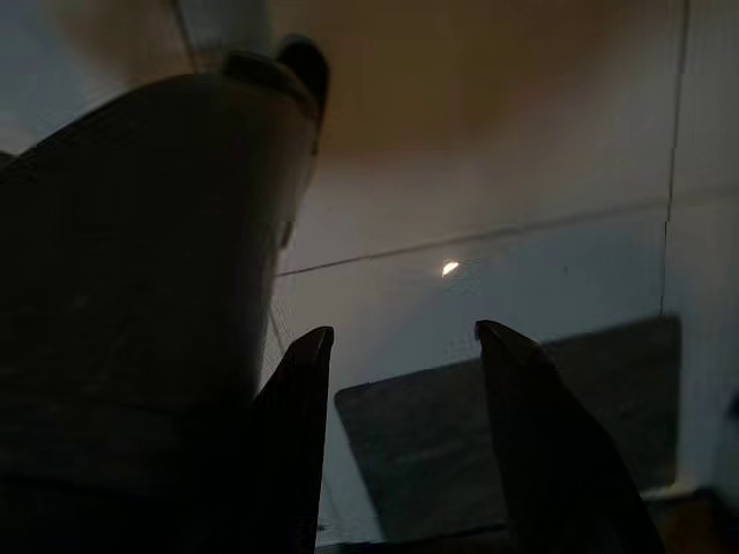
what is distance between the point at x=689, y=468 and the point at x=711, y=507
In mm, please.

roughly 98 mm

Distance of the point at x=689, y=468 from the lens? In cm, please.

Approximately 83.8 cm.

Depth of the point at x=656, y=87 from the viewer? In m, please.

The camera is 0.572 m from the point at x=656, y=87.

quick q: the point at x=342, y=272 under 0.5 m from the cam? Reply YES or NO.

NO

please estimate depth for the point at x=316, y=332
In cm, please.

I'd estimate 10.0 cm.

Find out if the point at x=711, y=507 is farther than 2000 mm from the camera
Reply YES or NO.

NO

